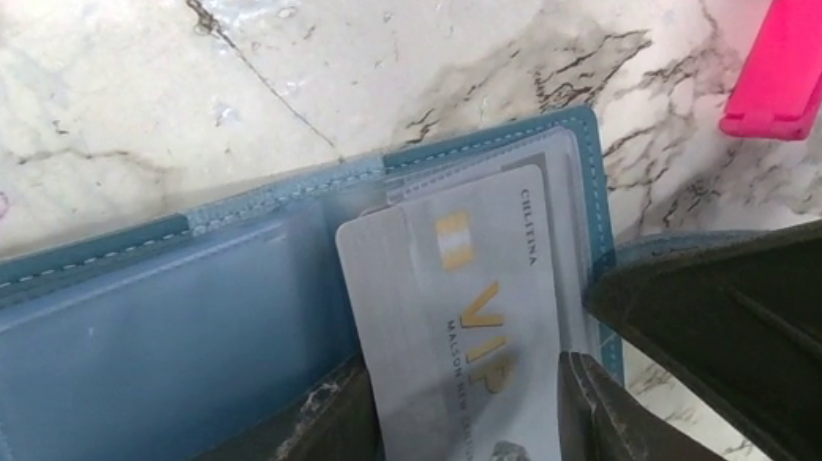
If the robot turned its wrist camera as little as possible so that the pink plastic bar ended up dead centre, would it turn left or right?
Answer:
right
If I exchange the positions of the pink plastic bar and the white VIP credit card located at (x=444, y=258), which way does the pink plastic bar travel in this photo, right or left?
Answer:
left
